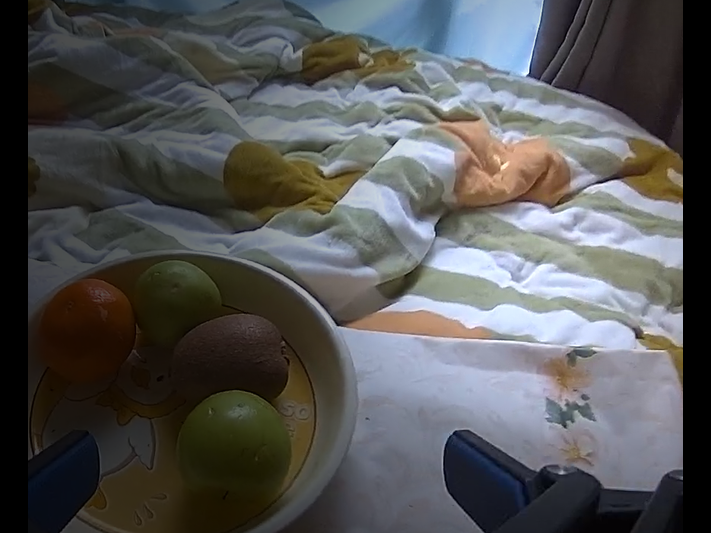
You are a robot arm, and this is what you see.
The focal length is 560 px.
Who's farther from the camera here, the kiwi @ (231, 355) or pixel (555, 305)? pixel (555, 305)
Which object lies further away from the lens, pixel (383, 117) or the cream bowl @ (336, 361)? pixel (383, 117)
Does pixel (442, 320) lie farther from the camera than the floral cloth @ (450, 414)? yes
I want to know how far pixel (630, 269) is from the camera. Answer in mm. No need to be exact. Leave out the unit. 711
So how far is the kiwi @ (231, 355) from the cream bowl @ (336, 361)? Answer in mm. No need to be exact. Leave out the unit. 56
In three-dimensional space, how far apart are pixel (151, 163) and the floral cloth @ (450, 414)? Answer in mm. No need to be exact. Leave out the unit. 554
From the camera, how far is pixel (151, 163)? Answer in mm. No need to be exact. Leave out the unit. 708
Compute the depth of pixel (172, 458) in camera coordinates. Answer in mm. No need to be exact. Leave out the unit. 266
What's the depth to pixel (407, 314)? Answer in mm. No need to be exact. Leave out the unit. 577
